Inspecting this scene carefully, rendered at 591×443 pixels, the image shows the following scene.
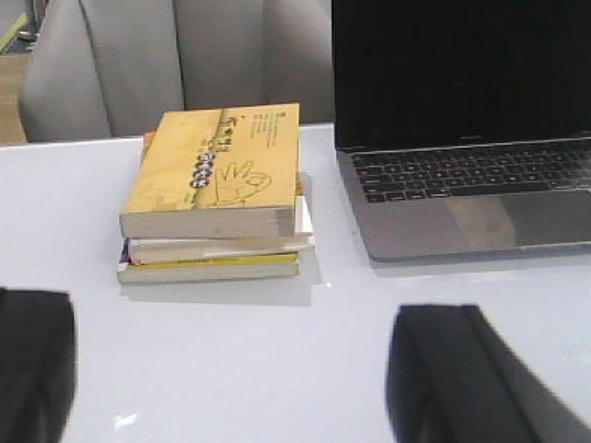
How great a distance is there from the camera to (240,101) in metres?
1.16

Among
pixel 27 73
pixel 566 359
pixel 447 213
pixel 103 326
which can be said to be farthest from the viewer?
pixel 27 73

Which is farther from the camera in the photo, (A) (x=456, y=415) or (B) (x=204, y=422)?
(B) (x=204, y=422)

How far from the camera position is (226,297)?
0.61 m

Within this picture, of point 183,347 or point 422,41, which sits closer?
point 183,347

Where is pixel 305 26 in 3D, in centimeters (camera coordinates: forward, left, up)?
(107.5, -1.5, 28.6)

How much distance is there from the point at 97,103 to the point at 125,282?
1.737 feet

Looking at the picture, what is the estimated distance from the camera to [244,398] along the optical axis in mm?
512

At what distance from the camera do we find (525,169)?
2.500ft

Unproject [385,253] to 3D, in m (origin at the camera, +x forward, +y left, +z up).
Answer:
(0.640, -0.076, -0.027)

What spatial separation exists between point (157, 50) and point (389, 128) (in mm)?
464

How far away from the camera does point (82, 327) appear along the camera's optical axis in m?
0.58

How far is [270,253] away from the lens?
0.62m

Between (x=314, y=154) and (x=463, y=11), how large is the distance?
215 mm

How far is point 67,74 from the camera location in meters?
1.02

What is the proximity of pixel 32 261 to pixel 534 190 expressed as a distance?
0.47 meters

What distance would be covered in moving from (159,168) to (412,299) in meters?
0.25

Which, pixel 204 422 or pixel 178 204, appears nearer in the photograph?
pixel 204 422

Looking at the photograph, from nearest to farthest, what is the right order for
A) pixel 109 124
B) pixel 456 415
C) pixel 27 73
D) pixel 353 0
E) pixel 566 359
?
pixel 456 415, pixel 566 359, pixel 353 0, pixel 27 73, pixel 109 124

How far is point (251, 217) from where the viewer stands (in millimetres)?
603

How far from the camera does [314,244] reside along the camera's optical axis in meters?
0.63

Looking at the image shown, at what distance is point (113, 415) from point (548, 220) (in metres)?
0.41

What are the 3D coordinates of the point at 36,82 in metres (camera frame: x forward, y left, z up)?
(0.986, 0.355, 0.191)
